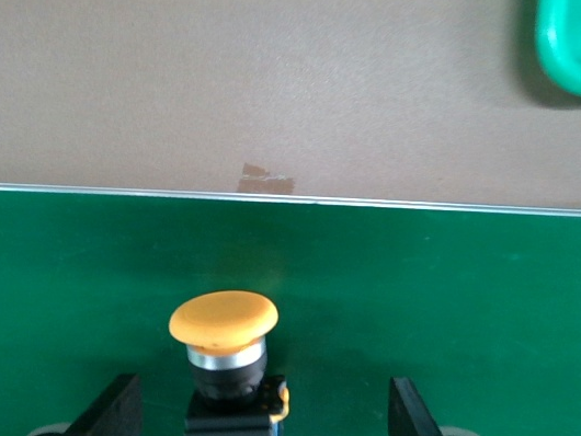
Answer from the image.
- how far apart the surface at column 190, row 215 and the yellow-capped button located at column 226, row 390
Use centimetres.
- 7 centimetres
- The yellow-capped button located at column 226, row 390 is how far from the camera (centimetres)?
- 14 centimetres
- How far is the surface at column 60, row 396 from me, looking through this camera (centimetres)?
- 17 centimetres
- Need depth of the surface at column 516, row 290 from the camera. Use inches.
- 7 inches
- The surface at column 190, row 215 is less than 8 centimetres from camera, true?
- no
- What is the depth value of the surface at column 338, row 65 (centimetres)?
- 23 centimetres
